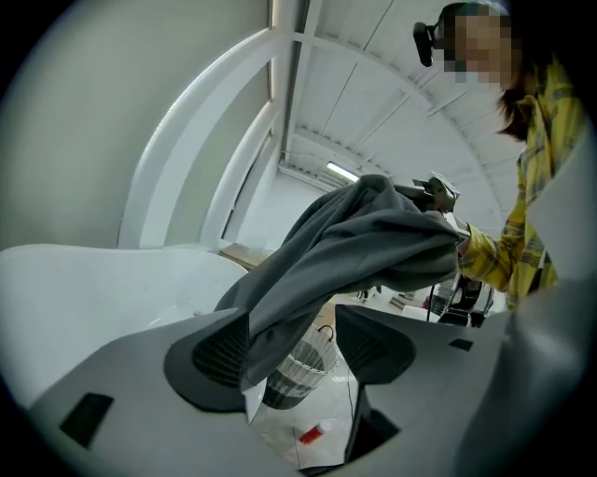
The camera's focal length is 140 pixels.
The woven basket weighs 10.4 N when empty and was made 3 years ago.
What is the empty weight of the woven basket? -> The woven basket weighs 10.4 N when empty.
Of point (265, 240) and the strip light @ (341, 171), which is a longer way from the camera? Answer in a sentence. -> Point (265, 240) lies farther out.
So how far away from us is point (258, 212) in this picture (m)? Answer in a sentence. -> Its depth is about 3.48 m.
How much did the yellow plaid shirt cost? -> Can't tell from the photo
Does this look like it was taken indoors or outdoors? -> Indoors, under a pale ceiling
distance from the strip light @ (341, 171) to point (278, 143) (m)? Tell me briefly. -> Roughly 1.39 m.
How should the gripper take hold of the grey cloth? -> Pinch a thick fold of it firmly between the jaws and lift slowly so that it doesn't slip or snag.
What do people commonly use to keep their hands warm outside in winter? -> Gloves or mittens
Tell me: point (202, 243) or point (278, 143), which is nearer the camera? Tell me briefly. -> point (202, 243)
